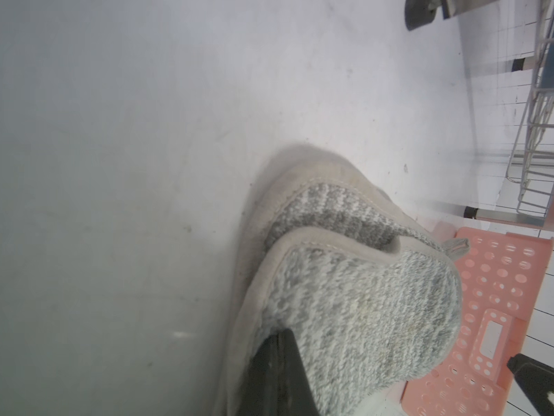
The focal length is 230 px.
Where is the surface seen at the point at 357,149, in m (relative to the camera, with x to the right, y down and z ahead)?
(0.038, -0.026, 0.115)

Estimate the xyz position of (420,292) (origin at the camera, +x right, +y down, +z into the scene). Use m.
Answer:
(0.084, 0.047, 0.144)

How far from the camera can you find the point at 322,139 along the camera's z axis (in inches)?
3.70

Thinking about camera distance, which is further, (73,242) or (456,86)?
(456,86)

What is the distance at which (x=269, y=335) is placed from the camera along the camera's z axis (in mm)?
85

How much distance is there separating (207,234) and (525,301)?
13.33 inches

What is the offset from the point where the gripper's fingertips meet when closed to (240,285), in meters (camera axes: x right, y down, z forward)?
(-0.006, -0.025, -0.017)

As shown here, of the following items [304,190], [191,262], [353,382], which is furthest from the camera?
[353,382]

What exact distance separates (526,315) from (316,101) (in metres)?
0.315

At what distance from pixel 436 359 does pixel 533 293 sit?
169 millimetres

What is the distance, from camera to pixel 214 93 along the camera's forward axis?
6.0 cm

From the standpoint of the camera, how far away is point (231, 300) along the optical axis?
79mm

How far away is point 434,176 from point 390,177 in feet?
0.317

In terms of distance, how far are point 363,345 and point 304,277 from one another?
6.2cm

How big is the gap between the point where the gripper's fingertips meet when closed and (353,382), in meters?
0.061

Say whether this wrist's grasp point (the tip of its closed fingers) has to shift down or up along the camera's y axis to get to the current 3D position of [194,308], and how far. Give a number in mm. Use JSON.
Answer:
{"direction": "up", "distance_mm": 21}

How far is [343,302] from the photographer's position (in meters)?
0.103

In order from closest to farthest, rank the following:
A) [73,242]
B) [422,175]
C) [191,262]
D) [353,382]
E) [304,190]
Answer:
1. [73,242]
2. [191,262]
3. [304,190]
4. [353,382]
5. [422,175]

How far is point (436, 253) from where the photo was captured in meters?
0.145

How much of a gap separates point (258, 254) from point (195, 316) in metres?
0.027

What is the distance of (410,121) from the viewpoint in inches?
5.86

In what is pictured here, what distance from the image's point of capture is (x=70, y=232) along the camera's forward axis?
0.147 ft

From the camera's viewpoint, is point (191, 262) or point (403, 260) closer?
point (191, 262)

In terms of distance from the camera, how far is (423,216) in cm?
21.9

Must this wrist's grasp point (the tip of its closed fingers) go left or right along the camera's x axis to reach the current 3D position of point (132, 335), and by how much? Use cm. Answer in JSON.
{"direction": "left", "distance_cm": 3.2}

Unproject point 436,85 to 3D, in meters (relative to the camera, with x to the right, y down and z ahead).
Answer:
(0.109, -0.079, 0.167)
